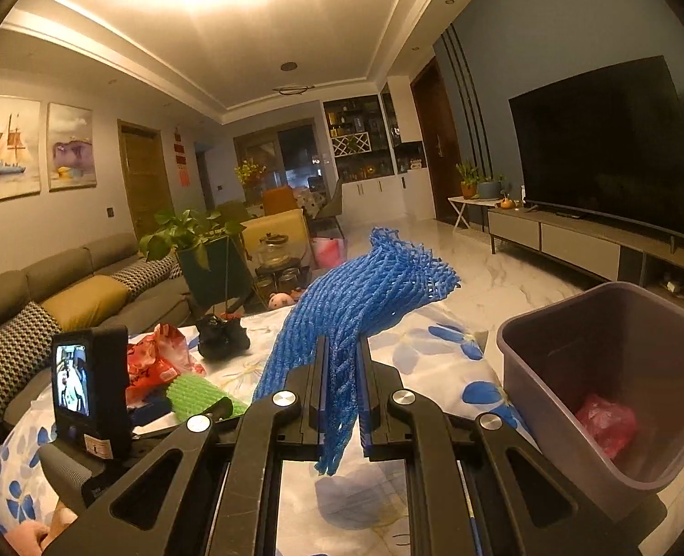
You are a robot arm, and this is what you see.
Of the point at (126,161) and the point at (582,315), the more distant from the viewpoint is the point at (126,161).
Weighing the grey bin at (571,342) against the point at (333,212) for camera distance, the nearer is the grey bin at (571,342).
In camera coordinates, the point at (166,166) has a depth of 2987 mm.
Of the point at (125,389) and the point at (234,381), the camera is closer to the point at (125,389).
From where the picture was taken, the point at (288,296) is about 771 mm away.
